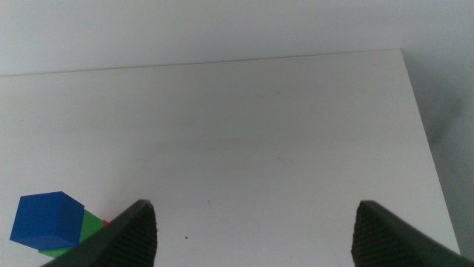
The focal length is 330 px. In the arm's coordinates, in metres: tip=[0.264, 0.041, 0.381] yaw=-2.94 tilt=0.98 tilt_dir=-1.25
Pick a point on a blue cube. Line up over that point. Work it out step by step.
Blue cube: pixel (47, 219)
Where the gripper would land: below the picture
Error right in the picture ≈ -0.250 m
Error up in the picture ≈ 0.089 m
Picture right, in the arm's axes = (cos(yaw), sin(yaw)) = (cos(-2.94), sin(-2.94)) = (-0.980, -0.200)
Picture up, in the arm's axes = (-sin(yaw), cos(yaw)) = (0.200, -0.980)
Move = error right × picture right + error up × picture up = -0.250 × (-0.980, -0.200) + 0.089 × (0.200, -0.980) = (0.263, -0.037) m
Target = tip + move = (0.264, 0.041) + (0.263, -0.037) = (0.527, 0.004) m
Distance to move = √(0.263² + (-0.037)²) = 0.266 m
Lined up already (within 0.02 m)? 0.266 ≥ 0.02, so no
